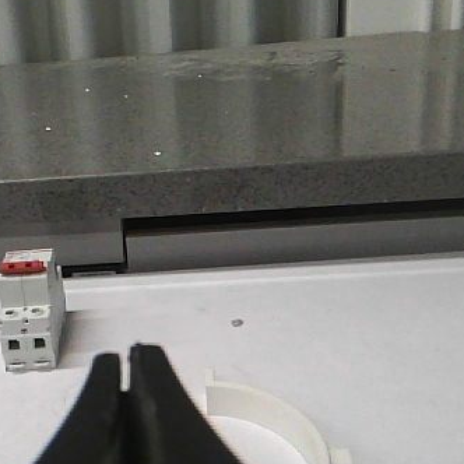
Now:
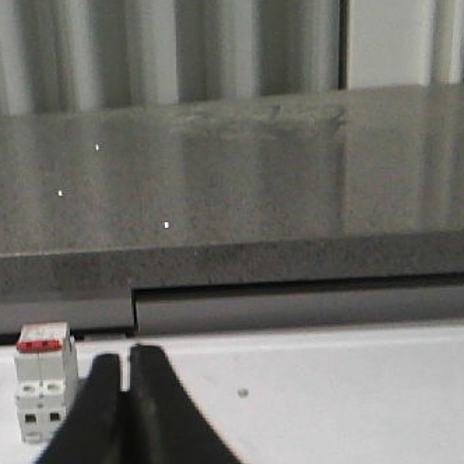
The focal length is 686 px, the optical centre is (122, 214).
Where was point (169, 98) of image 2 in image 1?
[163, 47]
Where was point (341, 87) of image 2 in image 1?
[340, 35]
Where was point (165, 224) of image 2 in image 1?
[156, 152]
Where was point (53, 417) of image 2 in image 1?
[38, 343]
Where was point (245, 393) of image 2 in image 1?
[239, 323]
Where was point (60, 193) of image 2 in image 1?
[48, 129]
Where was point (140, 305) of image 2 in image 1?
[130, 239]
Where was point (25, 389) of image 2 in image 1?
[8, 313]
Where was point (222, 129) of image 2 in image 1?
[217, 72]
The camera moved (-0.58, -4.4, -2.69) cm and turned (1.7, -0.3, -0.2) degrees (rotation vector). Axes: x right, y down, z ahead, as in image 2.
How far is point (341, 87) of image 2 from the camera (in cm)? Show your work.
Match in image 1: (340, 35)
Lens distortion: small
Corrected for the turn = (340, 35) rotated by (-1.7, 0.3, 0.2) degrees = (343, 57)
Parallax in y = 57 - 87 = -30 px
Pixels from centre = 57 - 214 = -157 px
Depth = (focal length × move down - pixels from centre × move ahead) / parallax = (686 × (-4.4) - (-157) × (-2.69)) / (-30) = (-3018.4 - 422.33) / (-30) = -3440.73 / (-30) = 114.7 cm
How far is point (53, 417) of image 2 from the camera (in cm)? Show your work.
Match in image 1: (38, 343)
Lens distortion: small
Corrected for the turn = (38, 343) rotated by (-1.7, 0.3, 0.2) degrees = (41, 364)
Parallax in y = 364 - 417 = -53 px
Pixels from centre = 364 - 214 = 150 px
Depth = (focal length × move down - pixels from centre × move ahead) / parallax = (686 × (-4.4) - 150 × (-2.69)) / (-53) = (-3018.4 - (-403.5)) / (-53) = -2614.9 / (-53) = 49.3 cm
